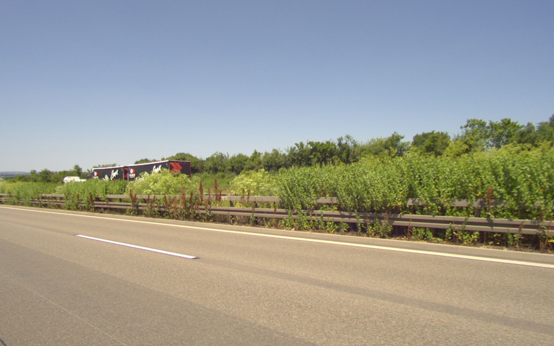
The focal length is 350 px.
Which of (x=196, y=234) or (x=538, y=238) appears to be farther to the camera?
(x=196, y=234)

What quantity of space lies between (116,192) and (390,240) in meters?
17.4

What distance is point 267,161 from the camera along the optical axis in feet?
152

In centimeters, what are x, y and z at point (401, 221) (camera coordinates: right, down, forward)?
(335, 127, 944)

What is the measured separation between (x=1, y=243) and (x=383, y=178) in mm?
10884

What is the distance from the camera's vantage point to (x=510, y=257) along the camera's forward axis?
7391 mm

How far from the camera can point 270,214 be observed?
40.1 feet

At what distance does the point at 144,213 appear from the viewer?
19.1 meters

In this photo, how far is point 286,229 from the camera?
11.3m

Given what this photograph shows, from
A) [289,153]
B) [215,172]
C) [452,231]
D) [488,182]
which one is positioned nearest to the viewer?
[488,182]

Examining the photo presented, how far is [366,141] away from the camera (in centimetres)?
3738

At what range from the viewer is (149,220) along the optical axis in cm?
1602

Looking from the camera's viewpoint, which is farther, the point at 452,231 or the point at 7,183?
the point at 7,183

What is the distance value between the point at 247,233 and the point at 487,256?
6.86 m

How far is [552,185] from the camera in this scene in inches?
298

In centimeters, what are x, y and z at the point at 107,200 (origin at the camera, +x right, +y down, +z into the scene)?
(-1039, 165, 2076)

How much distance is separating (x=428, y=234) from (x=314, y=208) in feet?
10.9

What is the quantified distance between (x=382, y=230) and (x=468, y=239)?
1.98m

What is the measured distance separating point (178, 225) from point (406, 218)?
9111 mm

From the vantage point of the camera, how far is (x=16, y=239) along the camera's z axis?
10.4 m

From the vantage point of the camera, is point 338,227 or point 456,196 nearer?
point 456,196

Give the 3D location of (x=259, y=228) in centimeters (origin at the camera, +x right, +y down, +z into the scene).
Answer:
(-64, 192, 1224)

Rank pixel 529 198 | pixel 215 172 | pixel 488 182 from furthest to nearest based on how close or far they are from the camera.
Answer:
pixel 215 172
pixel 488 182
pixel 529 198
